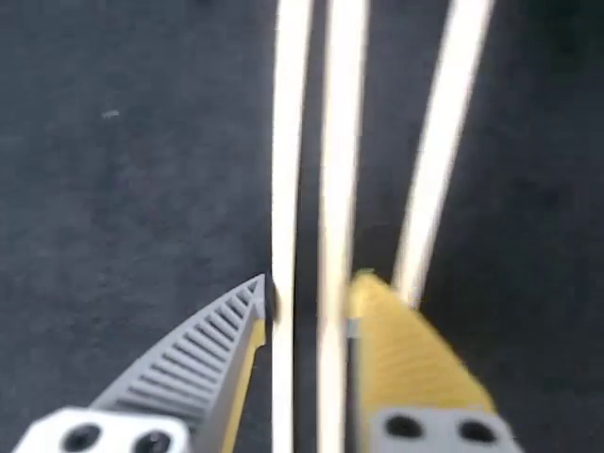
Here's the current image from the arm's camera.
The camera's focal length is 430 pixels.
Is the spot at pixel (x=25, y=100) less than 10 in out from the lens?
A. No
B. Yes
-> B
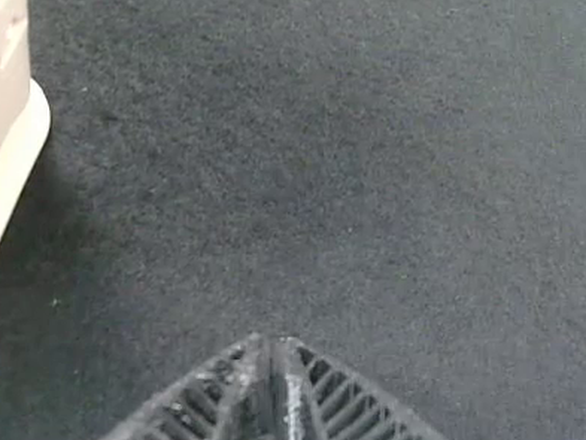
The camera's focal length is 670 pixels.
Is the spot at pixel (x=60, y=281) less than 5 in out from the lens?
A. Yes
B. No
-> B
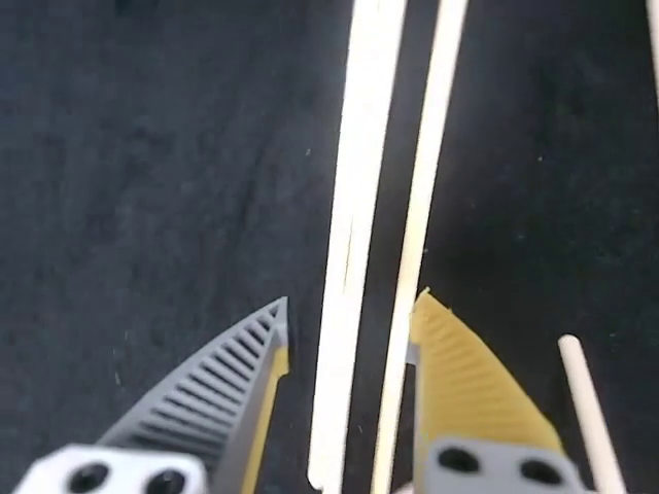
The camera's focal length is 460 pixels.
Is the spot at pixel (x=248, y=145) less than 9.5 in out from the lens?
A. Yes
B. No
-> A
